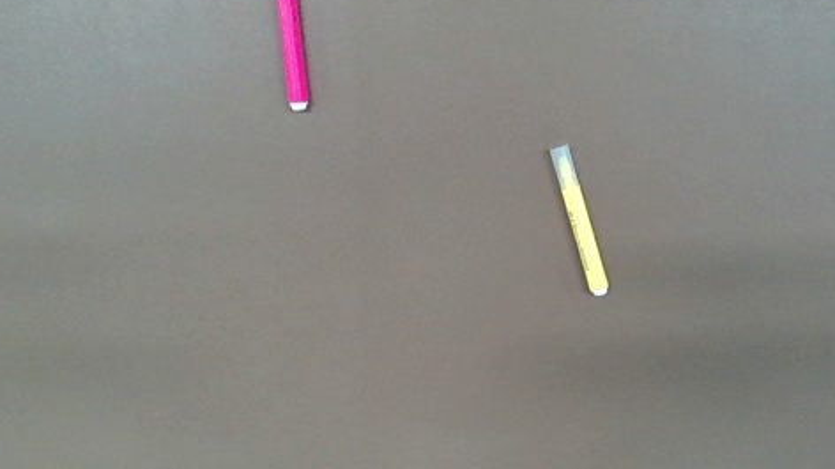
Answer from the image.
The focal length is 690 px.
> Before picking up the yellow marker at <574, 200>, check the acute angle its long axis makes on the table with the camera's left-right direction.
72°
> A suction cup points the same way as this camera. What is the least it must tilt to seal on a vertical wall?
78°
